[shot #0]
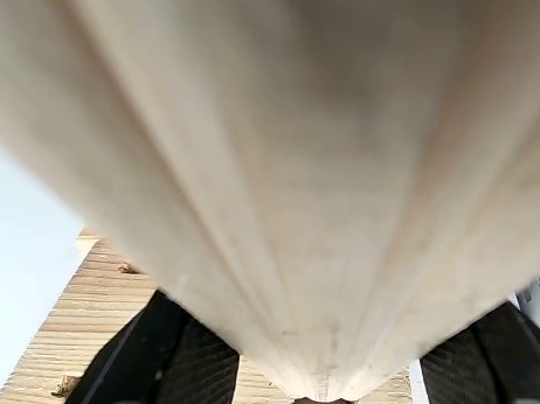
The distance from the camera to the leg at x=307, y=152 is 1.8 in.
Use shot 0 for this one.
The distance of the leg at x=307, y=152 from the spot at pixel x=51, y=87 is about 2.1 in.
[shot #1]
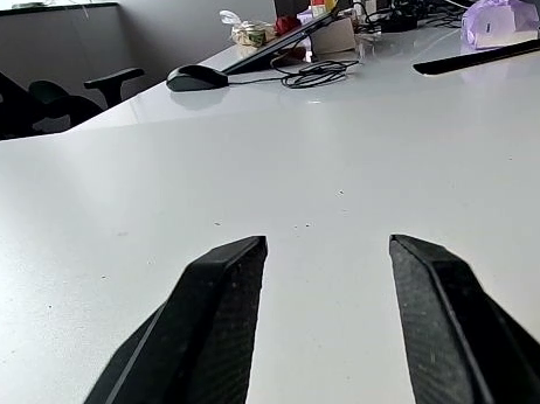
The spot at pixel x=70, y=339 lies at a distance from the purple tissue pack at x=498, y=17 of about 25.3 in.
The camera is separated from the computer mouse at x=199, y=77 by 24.1 in.
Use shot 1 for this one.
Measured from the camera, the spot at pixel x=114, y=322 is 6.7 in away.
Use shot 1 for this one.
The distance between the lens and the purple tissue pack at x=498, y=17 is 20.0 in.
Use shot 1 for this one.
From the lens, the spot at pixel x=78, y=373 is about 5.8 in away.
